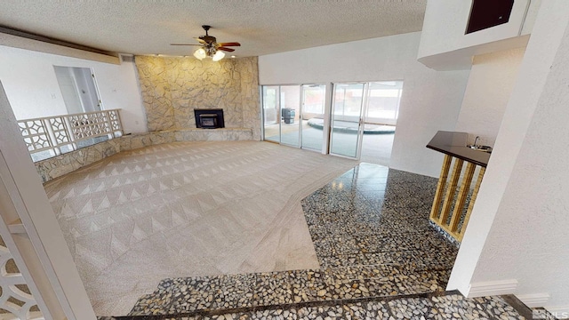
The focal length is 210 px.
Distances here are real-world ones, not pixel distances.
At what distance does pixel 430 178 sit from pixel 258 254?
359cm

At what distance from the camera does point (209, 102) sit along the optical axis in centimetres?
702

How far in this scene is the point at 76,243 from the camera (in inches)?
91.4

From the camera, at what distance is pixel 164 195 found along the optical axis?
11.1 ft

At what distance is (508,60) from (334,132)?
3645 millimetres

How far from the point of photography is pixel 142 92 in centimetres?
620

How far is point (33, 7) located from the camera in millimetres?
2645

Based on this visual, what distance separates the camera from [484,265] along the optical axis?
117 cm

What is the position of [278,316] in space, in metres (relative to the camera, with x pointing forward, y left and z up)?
(1.20, 0.03, -0.91)

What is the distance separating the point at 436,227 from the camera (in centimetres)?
241

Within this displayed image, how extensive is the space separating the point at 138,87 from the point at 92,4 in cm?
407

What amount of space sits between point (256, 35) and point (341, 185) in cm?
326

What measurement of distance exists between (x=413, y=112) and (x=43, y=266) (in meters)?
4.83

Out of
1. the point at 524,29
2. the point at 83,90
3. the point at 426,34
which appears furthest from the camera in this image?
the point at 83,90

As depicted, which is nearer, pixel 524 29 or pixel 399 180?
pixel 524 29

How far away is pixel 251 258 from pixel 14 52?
7.28 meters

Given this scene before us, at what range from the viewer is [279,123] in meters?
6.50

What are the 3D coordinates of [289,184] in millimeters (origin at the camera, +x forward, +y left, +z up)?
(3783, -89, -445)

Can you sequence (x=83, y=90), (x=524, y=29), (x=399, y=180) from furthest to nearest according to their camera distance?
1. (x=83, y=90)
2. (x=399, y=180)
3. (x=524, y=29)

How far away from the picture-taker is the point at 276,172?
4.34 m

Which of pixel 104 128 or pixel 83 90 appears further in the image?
pixel 83 90

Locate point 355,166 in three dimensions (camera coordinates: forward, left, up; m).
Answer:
(4.63, -1.57, -0.15)

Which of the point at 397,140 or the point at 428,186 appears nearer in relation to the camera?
the point at 428,186
